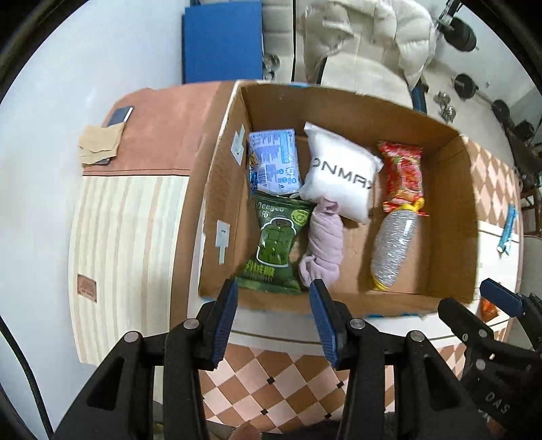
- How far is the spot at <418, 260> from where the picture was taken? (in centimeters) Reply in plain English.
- 27.5 cm or so.
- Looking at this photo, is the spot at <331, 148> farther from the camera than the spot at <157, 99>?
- Nope.
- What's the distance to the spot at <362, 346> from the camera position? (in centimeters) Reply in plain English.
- Close to 6.2 cm.
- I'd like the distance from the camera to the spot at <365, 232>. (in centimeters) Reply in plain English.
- Roughly 29.4 cm.
